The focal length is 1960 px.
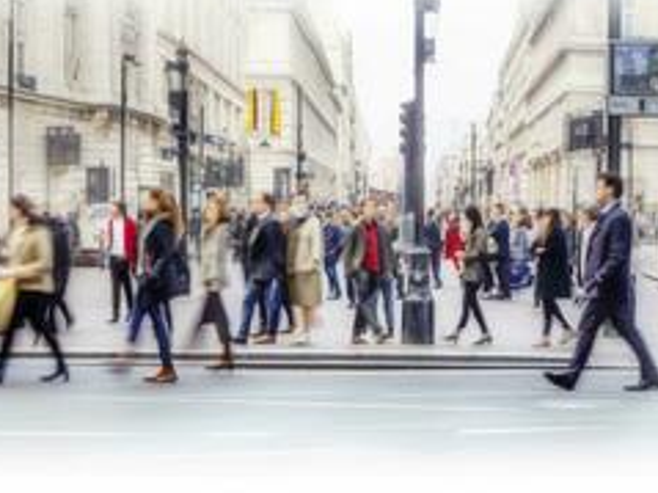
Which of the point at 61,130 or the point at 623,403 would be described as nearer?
the point at 623,403

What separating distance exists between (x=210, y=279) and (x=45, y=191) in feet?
105

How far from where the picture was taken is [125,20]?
52.9 meters

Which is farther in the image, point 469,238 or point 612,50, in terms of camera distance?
point 469,238

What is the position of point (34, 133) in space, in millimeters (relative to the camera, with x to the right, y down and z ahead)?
(-6742, -2589, 45355)

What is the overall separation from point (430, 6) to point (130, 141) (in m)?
35.7

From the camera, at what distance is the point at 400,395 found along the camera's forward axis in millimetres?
13346

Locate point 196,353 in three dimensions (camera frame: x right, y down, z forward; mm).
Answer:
(-1114, 907, 16636)

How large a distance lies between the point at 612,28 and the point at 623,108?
1161mm

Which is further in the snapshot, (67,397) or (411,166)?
(411,166)

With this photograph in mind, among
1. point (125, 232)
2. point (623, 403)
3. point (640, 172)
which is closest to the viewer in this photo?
point (623, 403)

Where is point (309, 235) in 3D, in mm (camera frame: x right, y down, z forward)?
(-175, -101, 18007)

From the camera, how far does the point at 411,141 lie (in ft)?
64.4

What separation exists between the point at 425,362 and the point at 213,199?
2197mm

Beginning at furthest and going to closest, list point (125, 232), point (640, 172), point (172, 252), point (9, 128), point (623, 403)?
1. point (640, 172)
2. point (9, 128)
3. point (125, 232)
4. point (172, 252)
5. point (623, 403)

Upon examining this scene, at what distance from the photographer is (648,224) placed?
67.4 m

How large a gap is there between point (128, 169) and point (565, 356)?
37967 mm

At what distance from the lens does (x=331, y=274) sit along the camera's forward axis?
27761mm

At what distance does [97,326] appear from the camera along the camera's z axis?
20953mm

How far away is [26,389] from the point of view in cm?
1362

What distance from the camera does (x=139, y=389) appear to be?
45.3ft

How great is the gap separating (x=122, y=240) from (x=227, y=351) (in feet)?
22.4

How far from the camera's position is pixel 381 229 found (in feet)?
62.8
